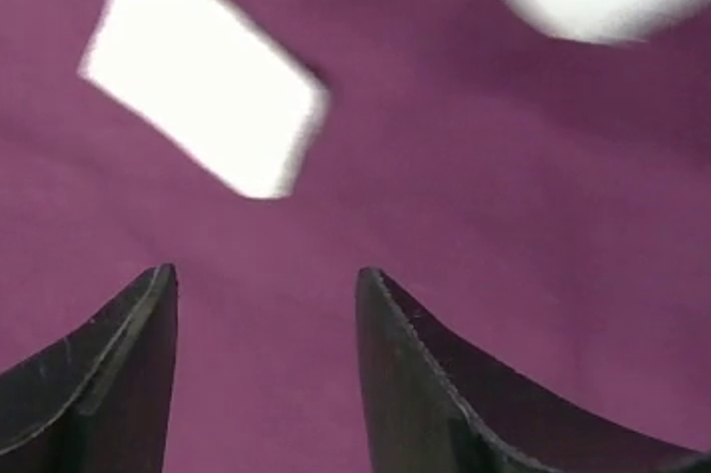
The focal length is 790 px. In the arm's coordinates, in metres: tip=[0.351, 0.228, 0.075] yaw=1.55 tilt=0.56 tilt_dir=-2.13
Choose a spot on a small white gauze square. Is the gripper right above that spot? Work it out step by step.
Small white gauze square: at (178, 56)
Where the gripper would land: (386, 135)
Offset right in the picture ≈ -0.060 m
Offset up in the picture ≈ 0.008 m
Picture right, in the arm's axes = (cos(yaw), sin(yaw)) = (cos(1.55), sin(1.55)) = (0.021, 1.000)
Picture up, in the arm's axes = (-sin(yaw), cos(yaw)) = (-1.000, 0.021)
Move = offset right × picture right + offset up × picture up = -0.060 × (0.021, 1.000) + 0.008 × (-1.000, 0.021) = (-0.009, -0.060) m
Goal = tip + move = (0.351, 0.228) + (-0.009, -0.060) = (0.342, 0.168) m
Length of the move = √((-0.009)² + (-0.060)²) = 0.061 m
Lined up (within 0.02 m)? 0.061 ≥ 0.02, so no
